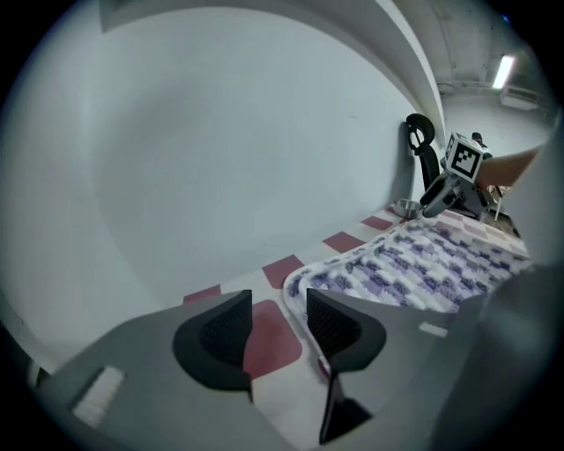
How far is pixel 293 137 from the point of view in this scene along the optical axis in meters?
0.225

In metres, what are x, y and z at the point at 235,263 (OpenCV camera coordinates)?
(-0.089, 0.077, 0.242)

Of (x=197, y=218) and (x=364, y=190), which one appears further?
(x=364, y=190)

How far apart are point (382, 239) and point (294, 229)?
0.626 ft

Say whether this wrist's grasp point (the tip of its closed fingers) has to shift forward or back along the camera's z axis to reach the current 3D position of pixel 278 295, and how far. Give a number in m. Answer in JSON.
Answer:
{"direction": "forward", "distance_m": 0.059}

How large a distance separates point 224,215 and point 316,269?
176mm

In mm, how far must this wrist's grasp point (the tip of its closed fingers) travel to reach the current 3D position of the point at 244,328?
51

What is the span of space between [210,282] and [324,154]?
35.6 cm

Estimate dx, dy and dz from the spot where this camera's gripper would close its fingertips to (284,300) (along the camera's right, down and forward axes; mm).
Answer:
(-5, 48, 50)

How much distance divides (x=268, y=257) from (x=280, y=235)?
2.09 inches

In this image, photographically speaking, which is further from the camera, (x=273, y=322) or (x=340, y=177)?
(x=340, y=177)

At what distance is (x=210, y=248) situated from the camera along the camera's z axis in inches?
8.42

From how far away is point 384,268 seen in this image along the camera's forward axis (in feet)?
0.573

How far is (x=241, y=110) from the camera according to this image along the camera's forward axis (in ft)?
0.557

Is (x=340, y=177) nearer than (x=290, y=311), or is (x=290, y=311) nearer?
(x=290, y=311)

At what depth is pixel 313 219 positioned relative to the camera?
0.995 ft

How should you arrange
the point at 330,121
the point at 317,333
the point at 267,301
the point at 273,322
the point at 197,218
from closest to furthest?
the point at 317,333 → the point at 273,322 → the point at 267,301 → the point at 197,218 → the point at 330,121

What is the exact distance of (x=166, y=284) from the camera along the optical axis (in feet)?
0.620

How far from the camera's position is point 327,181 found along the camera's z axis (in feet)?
0.965

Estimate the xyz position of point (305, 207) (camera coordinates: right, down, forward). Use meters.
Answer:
(0.051, -0.036, 0.284)

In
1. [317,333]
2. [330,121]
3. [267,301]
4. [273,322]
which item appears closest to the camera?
[317,333]

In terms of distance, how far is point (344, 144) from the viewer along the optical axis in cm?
28.8

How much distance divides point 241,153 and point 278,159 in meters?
0.068

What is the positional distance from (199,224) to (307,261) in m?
0.193

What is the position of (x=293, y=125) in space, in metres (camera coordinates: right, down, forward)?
(0.023, -0.188, 0.218)

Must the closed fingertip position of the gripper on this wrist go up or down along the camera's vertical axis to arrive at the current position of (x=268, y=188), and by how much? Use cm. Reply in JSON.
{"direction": "up", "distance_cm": 11.7}

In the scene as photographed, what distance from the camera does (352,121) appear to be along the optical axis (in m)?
0.282
